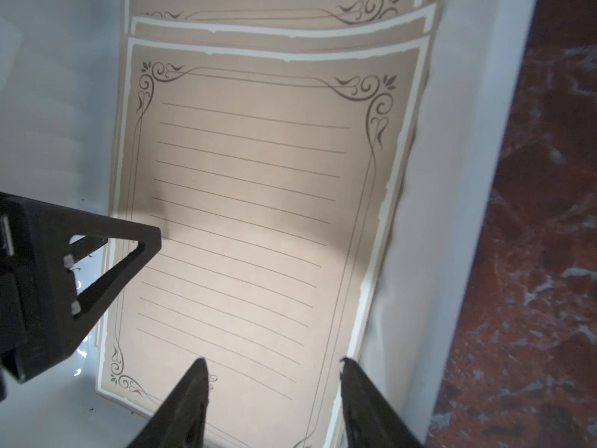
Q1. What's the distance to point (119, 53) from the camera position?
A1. Approximately 164 mm.

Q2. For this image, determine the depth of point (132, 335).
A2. Approximately 187 mm.

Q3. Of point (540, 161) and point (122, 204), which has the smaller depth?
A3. Point (540, 161).

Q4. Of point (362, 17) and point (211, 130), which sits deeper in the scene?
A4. Point (211, 130).

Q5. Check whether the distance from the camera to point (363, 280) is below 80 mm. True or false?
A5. False.

